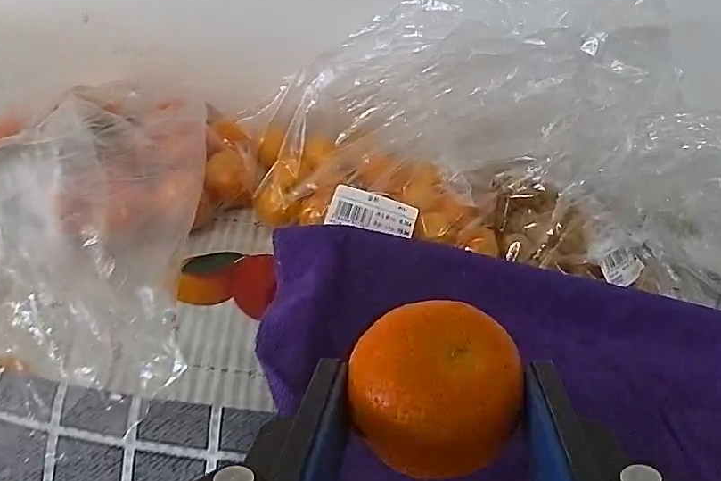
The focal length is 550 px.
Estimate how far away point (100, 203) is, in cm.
26.0
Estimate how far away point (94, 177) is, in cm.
26.4
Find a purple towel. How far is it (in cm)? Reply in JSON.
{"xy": [693, 386], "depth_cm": 33.4}
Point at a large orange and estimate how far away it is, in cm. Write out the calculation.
Pixel: (436, 370)
Opposite edges: (431, 300), (439, 477)
Span in the image = √((439 − 431)² + (477 − 300)²) = 177 px
Real span ≈ 3.7 cm
Distance from the camera = focal length × real span / span in the image = 550 × 3.7 / 177 = 11.5 cm
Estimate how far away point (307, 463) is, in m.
0.080
